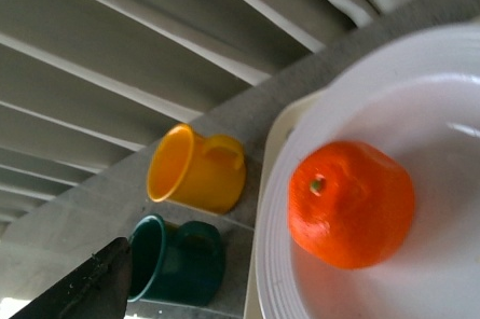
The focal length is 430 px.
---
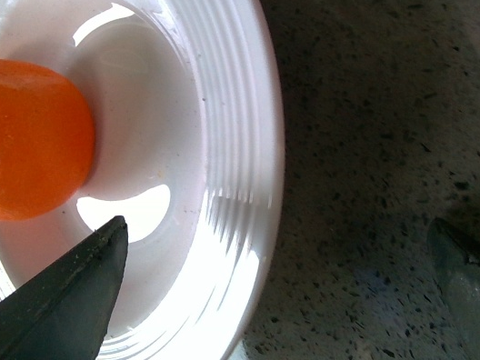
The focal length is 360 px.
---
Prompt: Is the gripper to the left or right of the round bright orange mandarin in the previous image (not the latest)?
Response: left

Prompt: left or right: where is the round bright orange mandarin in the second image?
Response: left

